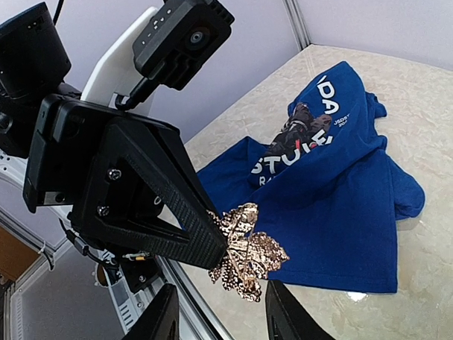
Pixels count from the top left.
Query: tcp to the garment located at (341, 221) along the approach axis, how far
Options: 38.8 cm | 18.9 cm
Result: 18.9 cm
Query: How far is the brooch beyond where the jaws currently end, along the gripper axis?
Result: 0.9 cm.
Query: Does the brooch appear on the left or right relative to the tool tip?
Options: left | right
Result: right
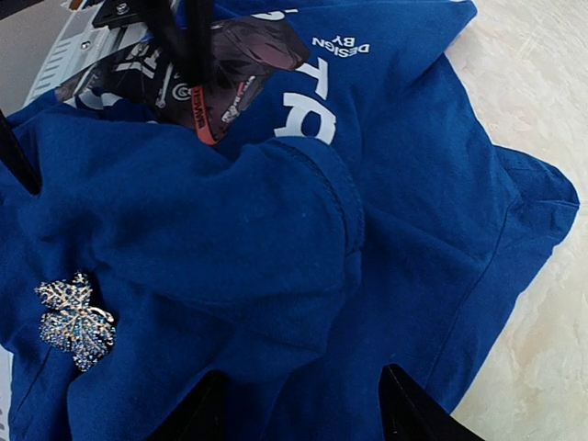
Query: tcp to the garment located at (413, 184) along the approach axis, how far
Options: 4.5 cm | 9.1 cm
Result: 9.1 cm
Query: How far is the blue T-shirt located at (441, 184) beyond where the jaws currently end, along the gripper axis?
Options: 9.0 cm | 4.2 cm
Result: 9.0 cm
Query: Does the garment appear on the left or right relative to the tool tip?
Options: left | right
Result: right
